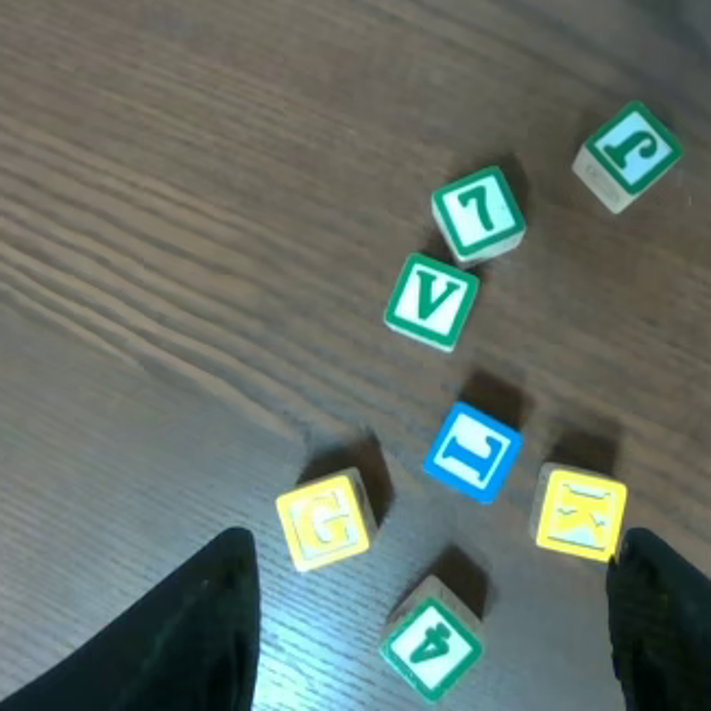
> How far is the yellow block @ <323, 511> laterally from where the fingertips are?
[A] 40 mm to the right
[B] 40 mm to the left
[B] 40 mm to the left
> how far left-right is the blue block @ <478, 446> relative to the hand
20 mm to the right
> Tell me whether the green cube @ <478, 217> is left or right of the end effector.
[A] right
[B] left
[A] right
> how much further forward from fingertips to the blue block @ <478, 446>
[A] 566 mm
[B] 294 mm
[C] 153 mm
[D] 79 mm
[C] 153 mm
> how far ahead along the gripper direction is the green cube @ <478, 217>
[A] 201 mm
[B] 97 mm
[C] 47 mm
[A] 201 mm
